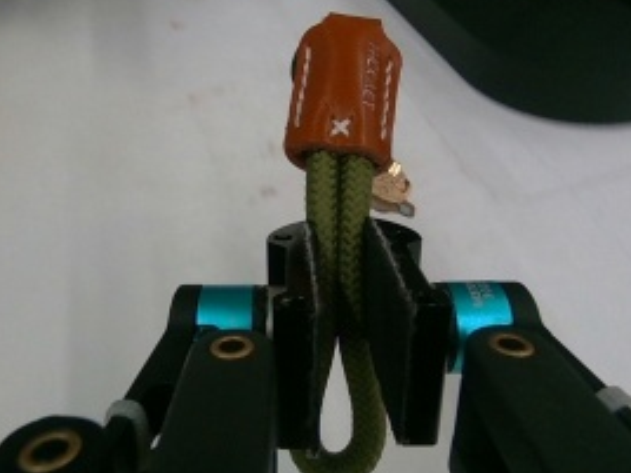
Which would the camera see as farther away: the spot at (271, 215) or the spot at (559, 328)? spot at (271, 215)
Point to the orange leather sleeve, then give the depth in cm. (342, 90), 9.2 cm
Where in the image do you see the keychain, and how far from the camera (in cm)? (342, 201), 9.2 cm
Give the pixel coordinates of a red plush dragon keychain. Red plush dragon keychain not found
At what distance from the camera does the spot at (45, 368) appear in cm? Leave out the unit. 21.3
